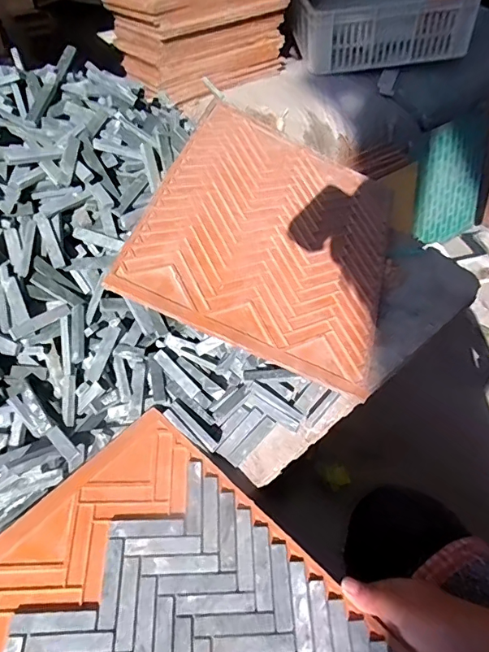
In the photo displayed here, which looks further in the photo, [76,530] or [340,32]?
[340,32]

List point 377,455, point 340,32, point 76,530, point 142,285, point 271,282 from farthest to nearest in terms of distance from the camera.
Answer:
point 340,32, point 377,455, point 271,282, point 142,285, point 76,530

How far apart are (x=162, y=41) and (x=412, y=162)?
0.635 metres

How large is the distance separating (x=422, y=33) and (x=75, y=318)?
46.18 inches

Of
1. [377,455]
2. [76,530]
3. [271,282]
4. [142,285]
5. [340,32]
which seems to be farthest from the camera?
[340,32]

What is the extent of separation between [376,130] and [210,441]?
0.959 m

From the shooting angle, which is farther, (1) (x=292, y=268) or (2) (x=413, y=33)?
(2) (x=413, y=33)

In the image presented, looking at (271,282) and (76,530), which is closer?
(76,530)

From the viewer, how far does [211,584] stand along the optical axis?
1.248 feet

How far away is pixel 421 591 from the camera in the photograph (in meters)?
0.369

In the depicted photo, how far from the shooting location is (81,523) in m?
0.402

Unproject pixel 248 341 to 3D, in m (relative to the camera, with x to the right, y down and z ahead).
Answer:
(0.005, 0.016, 0.474)

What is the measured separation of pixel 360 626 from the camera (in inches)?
14.66

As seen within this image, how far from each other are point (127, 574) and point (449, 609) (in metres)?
0.254

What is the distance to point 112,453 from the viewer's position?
0.438m

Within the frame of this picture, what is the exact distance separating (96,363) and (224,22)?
851 mm

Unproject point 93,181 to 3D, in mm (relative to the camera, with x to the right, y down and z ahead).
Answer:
(-163, -155, 497)

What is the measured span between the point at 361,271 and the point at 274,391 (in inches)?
7.81

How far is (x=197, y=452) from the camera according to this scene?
1.461ft

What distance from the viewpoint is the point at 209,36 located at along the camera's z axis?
0.983m

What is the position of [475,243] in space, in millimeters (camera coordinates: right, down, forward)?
(669, -239, 1339)

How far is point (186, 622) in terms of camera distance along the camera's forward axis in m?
0.364

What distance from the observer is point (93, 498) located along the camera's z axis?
0.413 metres
